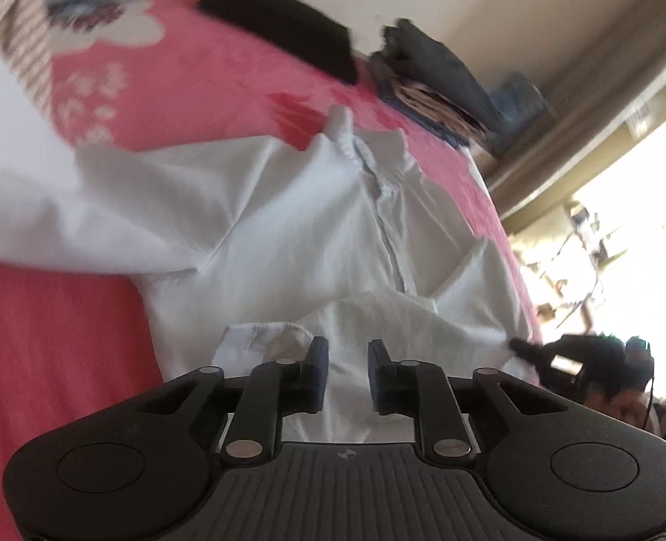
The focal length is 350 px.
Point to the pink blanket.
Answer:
(42,355)

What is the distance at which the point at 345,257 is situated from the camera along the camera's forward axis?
1.009 ft

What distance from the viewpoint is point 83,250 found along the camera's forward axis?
14.1cm

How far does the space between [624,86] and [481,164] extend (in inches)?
33.29

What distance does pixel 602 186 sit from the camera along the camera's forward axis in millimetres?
1445

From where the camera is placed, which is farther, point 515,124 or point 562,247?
point 562,247

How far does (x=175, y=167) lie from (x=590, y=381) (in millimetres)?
464

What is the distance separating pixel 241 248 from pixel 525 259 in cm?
216.4

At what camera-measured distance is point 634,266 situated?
6.384ft

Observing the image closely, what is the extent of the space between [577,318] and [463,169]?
2.33 m

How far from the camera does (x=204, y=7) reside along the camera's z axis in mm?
364

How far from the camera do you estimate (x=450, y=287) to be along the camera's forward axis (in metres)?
0.36

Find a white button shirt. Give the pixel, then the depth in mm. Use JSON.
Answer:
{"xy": [300, 229], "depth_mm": 287}

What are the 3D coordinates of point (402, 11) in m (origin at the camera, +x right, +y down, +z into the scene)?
(0.265, -1.042, 1.103)

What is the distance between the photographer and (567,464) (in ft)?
0.16

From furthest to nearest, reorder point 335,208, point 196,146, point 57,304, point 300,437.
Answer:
point 335,208 → point 196,146 → point 300,437 → point 57,304

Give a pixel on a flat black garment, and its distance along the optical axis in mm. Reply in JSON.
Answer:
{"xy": [281, 36], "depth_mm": 441}

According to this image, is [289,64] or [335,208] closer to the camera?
[335,208]

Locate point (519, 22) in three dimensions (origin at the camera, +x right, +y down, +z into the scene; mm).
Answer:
(799, -1084, 1071)

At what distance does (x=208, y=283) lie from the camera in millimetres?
210
